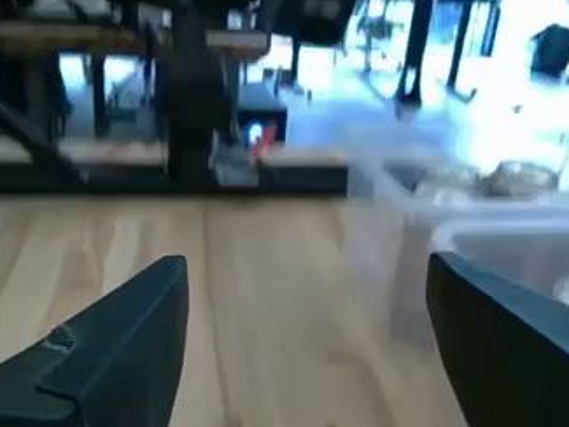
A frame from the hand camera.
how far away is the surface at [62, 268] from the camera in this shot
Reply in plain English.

About 561 millimeters.

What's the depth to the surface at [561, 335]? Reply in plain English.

76 millimeters, roughly.

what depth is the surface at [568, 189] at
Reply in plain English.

Around 532 millimeters.

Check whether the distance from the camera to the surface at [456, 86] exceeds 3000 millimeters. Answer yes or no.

Yes.

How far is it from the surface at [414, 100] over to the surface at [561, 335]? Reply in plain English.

It's about 3696 millimeters.

